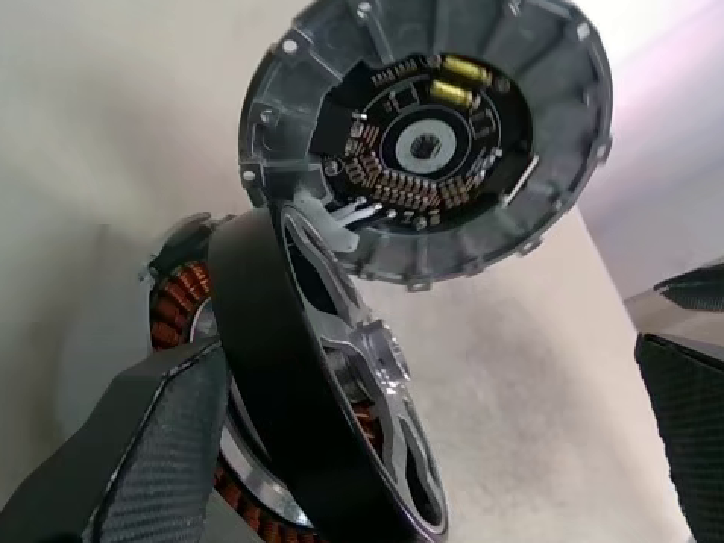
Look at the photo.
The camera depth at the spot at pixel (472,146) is 166mm.
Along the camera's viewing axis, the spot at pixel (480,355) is 322mm out.
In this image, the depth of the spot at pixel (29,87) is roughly 181mm.
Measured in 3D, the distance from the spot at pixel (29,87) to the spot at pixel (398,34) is 113mm.
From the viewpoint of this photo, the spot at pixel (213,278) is 105mm away.
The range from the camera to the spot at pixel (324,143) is 168mm.
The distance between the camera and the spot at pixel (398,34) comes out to 146mm.
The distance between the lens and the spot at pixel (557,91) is 150mm.
